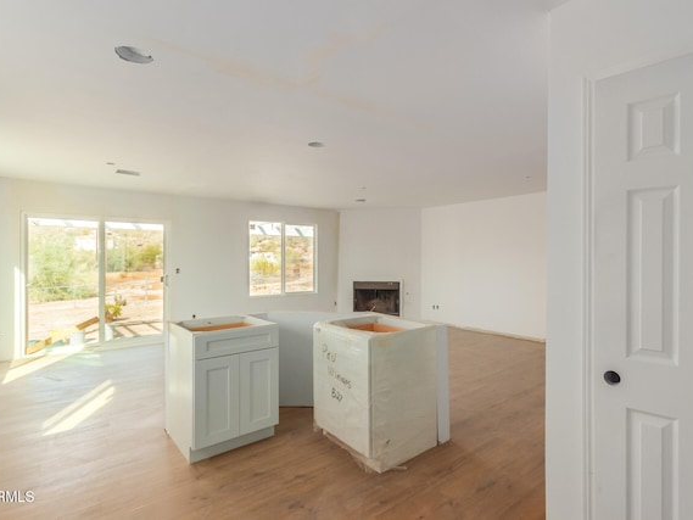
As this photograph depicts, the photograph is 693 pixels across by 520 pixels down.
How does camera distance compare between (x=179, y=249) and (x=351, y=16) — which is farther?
(x=179, y=249)

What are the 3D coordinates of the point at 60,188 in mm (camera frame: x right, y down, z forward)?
(-4107, -1031, 4987)

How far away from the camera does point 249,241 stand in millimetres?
6781

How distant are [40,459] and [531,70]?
402cm

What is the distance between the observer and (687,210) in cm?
124

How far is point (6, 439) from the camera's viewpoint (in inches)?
105

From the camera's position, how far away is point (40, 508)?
6.36ft

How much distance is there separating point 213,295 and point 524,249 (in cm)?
544

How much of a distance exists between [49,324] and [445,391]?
18.4 feet

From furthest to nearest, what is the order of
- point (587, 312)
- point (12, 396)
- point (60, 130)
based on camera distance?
point (12, 396) > point (60, 130) > point (587, 312)

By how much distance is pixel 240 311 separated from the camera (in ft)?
21.9

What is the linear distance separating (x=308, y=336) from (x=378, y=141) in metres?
1.89

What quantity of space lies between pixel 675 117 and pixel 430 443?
2.34 m

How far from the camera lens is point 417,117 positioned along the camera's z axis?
2669 millimetres

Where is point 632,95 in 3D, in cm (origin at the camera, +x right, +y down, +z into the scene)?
(106, -61, 134)

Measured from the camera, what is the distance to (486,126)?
2.87 m

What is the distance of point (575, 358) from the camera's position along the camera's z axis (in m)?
1.48

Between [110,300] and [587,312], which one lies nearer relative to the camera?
[587,312]

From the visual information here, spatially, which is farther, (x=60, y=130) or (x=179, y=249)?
(x=179, y=249)

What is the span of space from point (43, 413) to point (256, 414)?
212 cm

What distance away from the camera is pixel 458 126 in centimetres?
287

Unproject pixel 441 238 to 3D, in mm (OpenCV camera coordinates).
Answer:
(1939, -449, 7323)

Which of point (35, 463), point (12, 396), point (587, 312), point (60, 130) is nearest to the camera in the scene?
point (587, 312)
